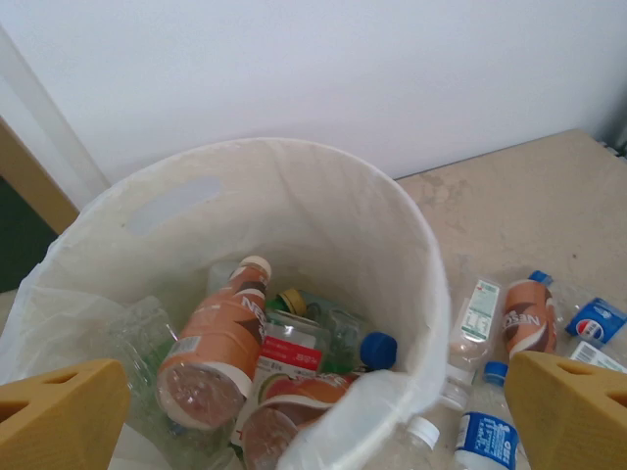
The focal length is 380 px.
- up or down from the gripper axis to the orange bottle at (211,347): down
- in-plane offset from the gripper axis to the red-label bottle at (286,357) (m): left: 0.021 and down: 0.163
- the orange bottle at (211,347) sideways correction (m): left: 0.064
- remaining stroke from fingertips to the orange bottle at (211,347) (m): 0.114
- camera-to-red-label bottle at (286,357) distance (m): 0.320
